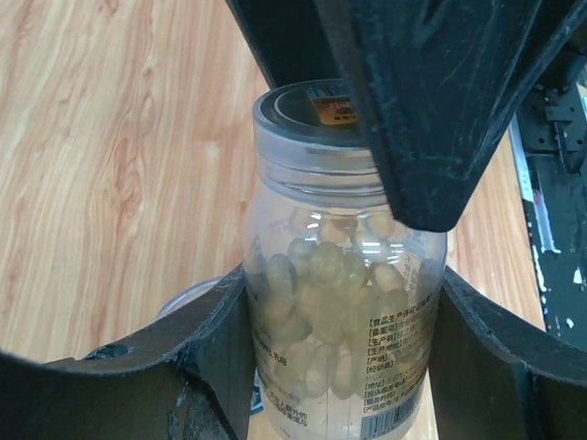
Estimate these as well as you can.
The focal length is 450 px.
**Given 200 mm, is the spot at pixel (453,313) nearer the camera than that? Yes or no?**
Yes.

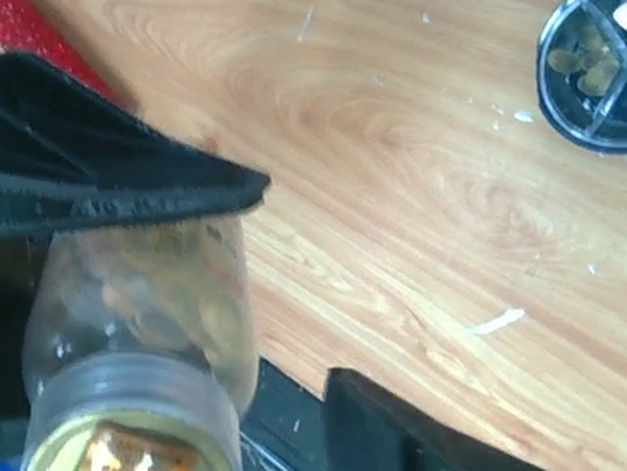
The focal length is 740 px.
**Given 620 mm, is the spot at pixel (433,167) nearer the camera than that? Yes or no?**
Yes.

